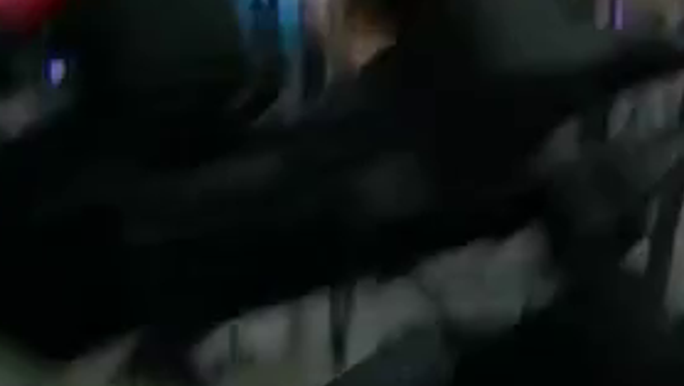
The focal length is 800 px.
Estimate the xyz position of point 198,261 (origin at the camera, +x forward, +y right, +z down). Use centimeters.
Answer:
(23.5, -3.8, 1.9)

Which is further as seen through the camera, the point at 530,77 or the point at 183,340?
the point at 183,340

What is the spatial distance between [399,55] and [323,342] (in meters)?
2.507

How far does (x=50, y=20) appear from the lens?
0.242m

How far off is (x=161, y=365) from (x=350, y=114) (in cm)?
9.3

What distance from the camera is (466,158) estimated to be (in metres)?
0.221

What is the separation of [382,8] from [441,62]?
0.091 ft

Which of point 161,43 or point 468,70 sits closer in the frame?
point 468,70

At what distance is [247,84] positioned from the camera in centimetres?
23.8

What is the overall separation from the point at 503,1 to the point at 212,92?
0.280 ft

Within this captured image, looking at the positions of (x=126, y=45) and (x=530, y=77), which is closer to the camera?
(x=530, y=77)

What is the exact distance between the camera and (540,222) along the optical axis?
0.242 meters

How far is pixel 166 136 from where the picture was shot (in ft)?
0.778

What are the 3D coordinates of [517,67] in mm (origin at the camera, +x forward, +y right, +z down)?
(190, 43, -31)

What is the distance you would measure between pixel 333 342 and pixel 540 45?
8.170 feet

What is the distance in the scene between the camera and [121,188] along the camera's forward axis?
0.241 meters

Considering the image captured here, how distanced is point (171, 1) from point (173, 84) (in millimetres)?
23

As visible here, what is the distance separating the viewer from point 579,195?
23.3cm

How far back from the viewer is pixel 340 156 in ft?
0.764

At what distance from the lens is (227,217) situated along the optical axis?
23.2 cm

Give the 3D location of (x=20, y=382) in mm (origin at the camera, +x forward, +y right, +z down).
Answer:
(2390, -854, 521)
